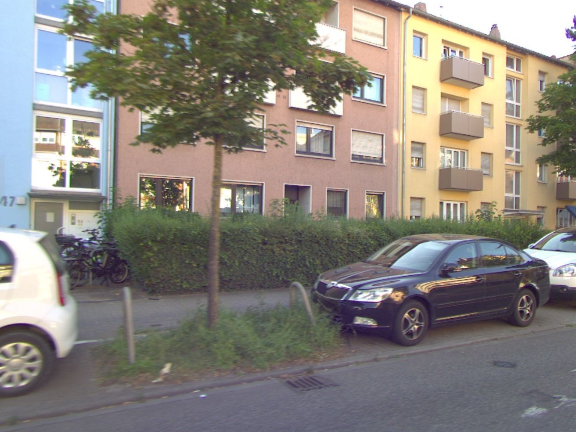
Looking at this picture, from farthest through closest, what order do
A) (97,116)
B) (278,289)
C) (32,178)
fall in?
1. (97,116)
2. (32,178)
3. (278,289)

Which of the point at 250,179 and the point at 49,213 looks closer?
the point at 49,213

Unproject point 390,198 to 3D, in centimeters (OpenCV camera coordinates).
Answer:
(511, -85, 2155)

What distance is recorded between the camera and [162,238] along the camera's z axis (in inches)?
343

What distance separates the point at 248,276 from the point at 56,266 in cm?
567

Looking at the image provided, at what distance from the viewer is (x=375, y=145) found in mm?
21213

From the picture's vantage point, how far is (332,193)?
2039 cm

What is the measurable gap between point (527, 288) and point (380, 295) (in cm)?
317

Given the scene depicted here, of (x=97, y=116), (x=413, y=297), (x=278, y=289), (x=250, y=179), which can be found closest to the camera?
(x=413, y=297)

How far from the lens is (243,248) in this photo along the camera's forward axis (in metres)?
9.59

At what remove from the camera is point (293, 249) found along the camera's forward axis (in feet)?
33.5

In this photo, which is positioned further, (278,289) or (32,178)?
(32,178)

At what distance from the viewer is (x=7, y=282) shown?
3.89 meters

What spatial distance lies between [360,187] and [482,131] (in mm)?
9432

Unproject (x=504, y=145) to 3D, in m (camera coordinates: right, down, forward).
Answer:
(13.28, -4.18, 26.46)

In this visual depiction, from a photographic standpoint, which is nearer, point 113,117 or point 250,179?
point 113,117

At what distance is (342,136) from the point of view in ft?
65.9

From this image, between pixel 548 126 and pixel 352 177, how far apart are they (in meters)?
9.49

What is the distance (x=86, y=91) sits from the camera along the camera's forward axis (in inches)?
193

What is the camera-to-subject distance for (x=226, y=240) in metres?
9.36

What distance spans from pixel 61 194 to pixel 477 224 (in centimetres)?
1357

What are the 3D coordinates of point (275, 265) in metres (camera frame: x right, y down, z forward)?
(-0.28, 1.10, 10.02)

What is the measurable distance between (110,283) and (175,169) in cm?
732
